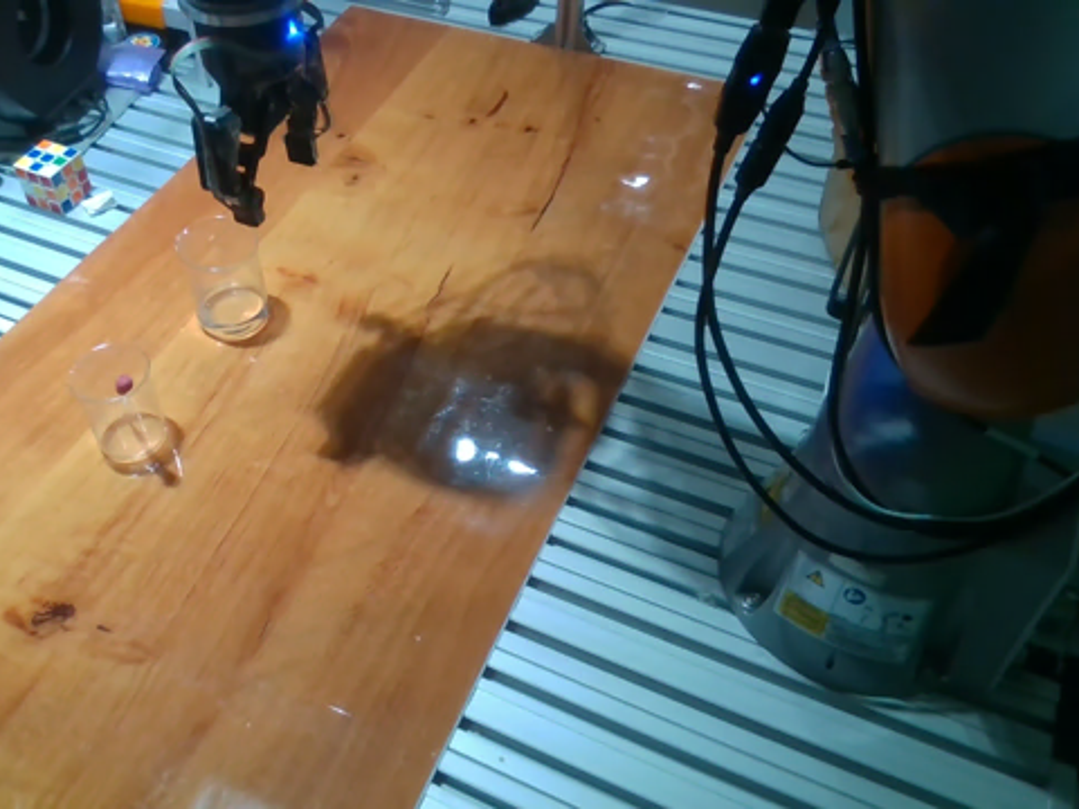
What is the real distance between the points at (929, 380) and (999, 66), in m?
0.151
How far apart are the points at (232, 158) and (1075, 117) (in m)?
0.514
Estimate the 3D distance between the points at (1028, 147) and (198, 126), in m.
0.510
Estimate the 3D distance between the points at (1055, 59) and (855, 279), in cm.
13.9
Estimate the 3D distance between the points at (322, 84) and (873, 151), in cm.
45.7
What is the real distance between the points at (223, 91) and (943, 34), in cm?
46.8
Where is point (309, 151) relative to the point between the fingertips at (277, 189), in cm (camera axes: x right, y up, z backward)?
2.4, 3.5, -1.4
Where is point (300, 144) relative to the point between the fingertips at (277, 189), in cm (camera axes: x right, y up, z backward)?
1.7, 4.0, -1.4
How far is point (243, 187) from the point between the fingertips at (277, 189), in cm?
7.1
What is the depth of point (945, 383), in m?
0.509
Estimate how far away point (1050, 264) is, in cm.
46.4
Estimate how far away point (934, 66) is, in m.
0.464
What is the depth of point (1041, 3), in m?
0.430
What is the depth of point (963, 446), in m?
0.529
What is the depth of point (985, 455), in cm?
52.7
